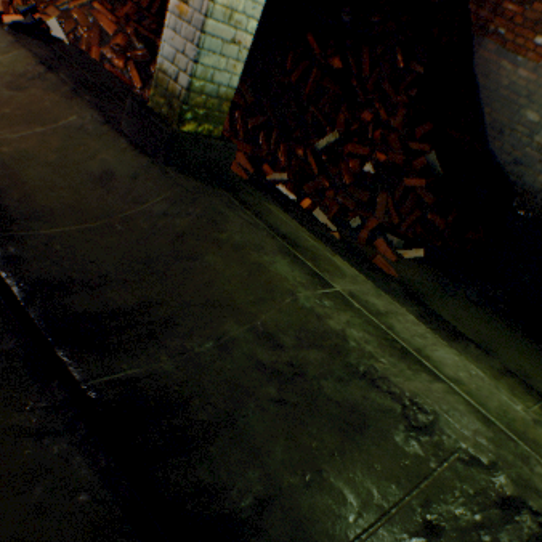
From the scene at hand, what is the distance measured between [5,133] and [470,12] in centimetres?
623

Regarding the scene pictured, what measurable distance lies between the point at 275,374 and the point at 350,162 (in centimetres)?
451

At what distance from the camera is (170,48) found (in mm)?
4008

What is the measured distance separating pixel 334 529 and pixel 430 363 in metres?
1.28

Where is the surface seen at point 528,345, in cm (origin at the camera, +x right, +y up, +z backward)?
(267, -79, -515)

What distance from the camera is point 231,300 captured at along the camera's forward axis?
9.88 feet

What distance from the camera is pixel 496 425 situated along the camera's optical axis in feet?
8.50

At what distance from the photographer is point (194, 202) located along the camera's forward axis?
143 inches

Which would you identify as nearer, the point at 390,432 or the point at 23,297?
the point at 390,432

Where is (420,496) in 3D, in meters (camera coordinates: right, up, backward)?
(0.68, -1.02, -2.16)

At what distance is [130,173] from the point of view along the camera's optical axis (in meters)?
3.86

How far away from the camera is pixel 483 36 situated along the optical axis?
742cm

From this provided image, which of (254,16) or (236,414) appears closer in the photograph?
(236,414)

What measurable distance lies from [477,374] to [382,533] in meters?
1.37

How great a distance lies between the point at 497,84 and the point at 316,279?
5427mm

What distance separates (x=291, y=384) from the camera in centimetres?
259

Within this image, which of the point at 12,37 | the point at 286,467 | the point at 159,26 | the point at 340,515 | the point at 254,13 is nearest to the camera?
the point at 340,515

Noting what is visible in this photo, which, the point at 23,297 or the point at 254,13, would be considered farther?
the point at 254,13

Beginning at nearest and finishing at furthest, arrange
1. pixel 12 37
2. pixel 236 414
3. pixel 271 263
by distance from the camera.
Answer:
pixel 236 414, pixel 271 263, pixel 12 37

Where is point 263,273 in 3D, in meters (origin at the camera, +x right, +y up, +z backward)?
(-0.03, -0.04, -3.15)

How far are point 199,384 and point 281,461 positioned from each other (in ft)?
1.87

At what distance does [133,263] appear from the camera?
318 cm

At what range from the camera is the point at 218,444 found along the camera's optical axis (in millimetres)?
2208
